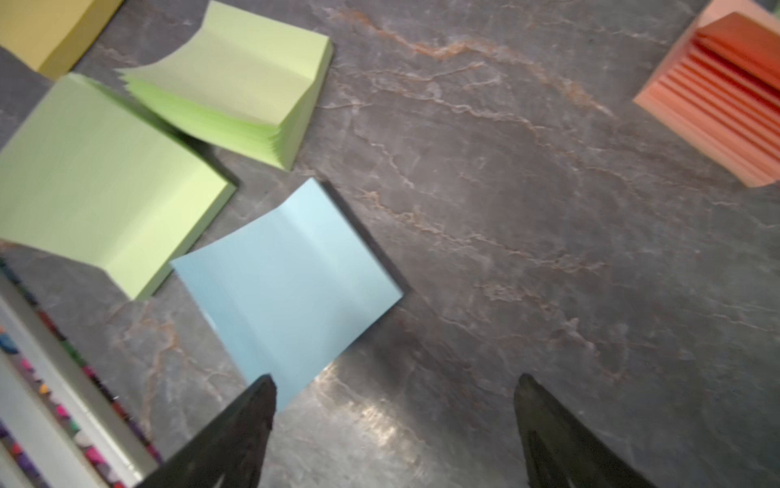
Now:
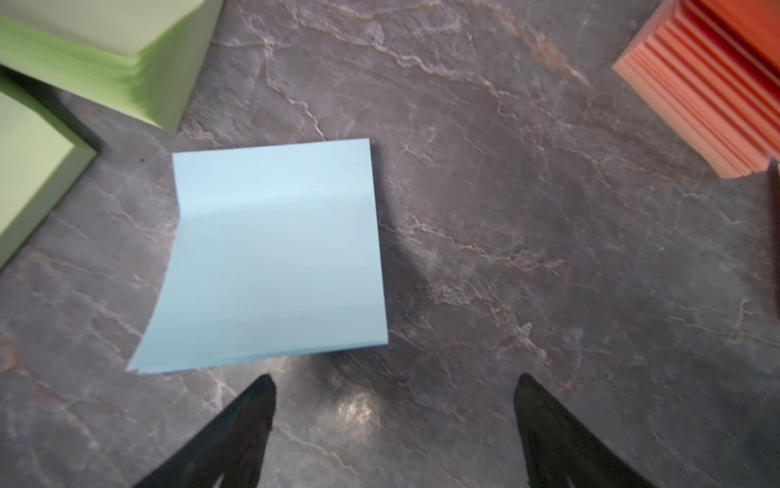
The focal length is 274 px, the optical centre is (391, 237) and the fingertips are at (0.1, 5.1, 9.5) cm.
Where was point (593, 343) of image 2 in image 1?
[639, 338]
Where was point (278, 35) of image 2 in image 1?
[362, 97]
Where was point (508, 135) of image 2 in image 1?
[546, 160]
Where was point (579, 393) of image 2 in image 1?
[629, 384]
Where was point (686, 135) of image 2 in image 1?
[709, 151]
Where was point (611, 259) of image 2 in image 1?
[648, 261]
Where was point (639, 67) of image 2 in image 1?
[657, 100]
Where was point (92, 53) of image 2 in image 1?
[251, 122]
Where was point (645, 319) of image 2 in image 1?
[688, 316]
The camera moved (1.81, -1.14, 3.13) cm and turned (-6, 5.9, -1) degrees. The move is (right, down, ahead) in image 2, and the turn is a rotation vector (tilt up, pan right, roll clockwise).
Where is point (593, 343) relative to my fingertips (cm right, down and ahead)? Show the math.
Same point in image 1: (639, 338)
Lens distortion: small
Without the rotation = (639, 338) rotated by (6, -5.9, 1) degrees = (584, 304)
Parallax in y = 304 − 343 = -39 px
Pixels from centre = 304 − 237 = 67 px
Depth = (focal length × move down − pixels from centre × move ahead) / parallax = (274 × (-1.14) − 67 × 3.13) / (-39) = (-312.36 − 209.71) / (-39) = -522.07 / (-39) = 13.4 cm
Right of the camera ≈ 9.9 cm
Down from the camera ≈ 4.9 cm
From the fingertips = (right, down, depth) − fingertips = (9.9, 4.9, 13.4) − (0.1, 5.1, 9.5) = (9.8, -0.2, 3.9) cm
Between the fingers? no
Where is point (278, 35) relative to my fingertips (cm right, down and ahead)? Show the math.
Same point in image 1: (362, 97)
Lens distortion: small
Without the rotation = (362, 97) rotated by (6, -5.9, 1) degrees = (333, 55)
Parallax in x = 333 − 278 = 55 px
Pixels from centre = 333 − 391 = -58 px
Depth = (focal length × move right − pixels from centre × move ahead) / parallax = (274 × 1.81 − (-58) × 3.13) / 55 = (495.94 − (-181.54)) / 55 = 677.48 / 55 = 12.3 cm
Right of the camera ≈ -5.1 cm
Down from the camera ≈ -8.5 cm
From the fingertips = (right, down, depth) − fingertips = (-5.1, -8.5, 12.3) − (0.1, 5.1, 9.5) = (-5.2, -13.6, 2.8) cm
Between the fingers? no
